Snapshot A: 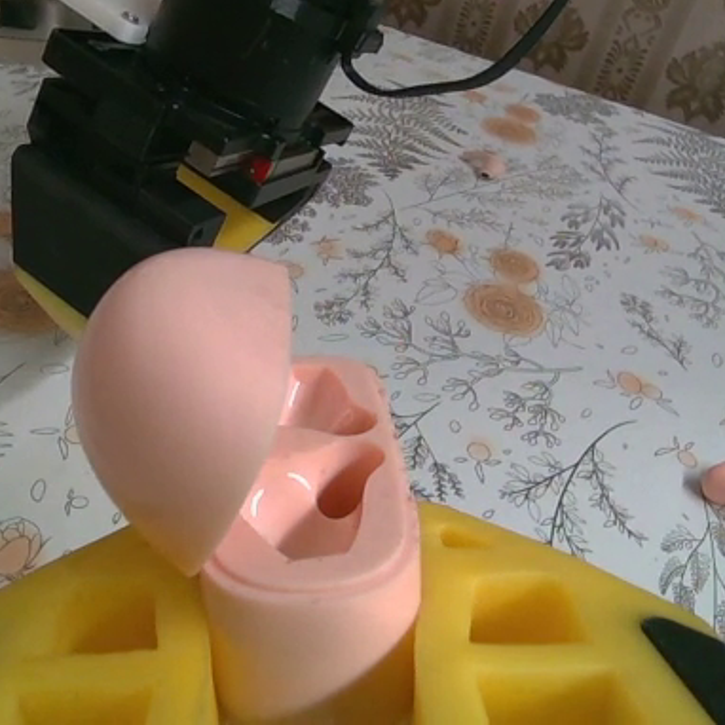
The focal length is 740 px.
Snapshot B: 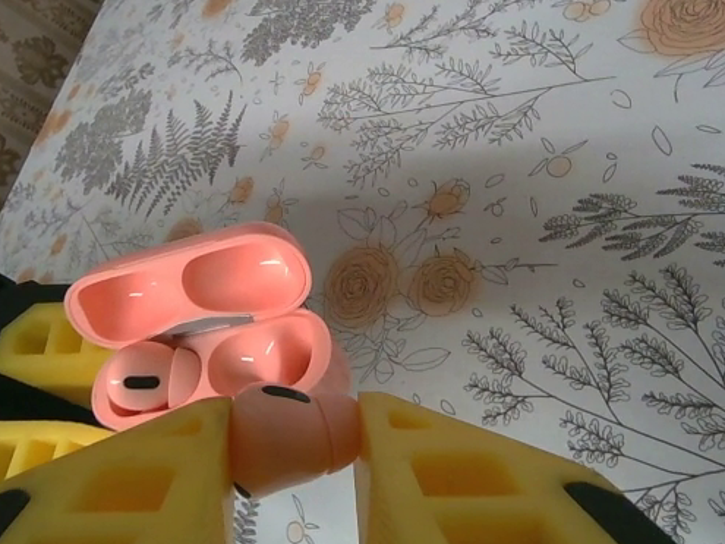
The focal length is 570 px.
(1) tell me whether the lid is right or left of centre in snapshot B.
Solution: left
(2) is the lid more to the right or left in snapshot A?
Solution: left
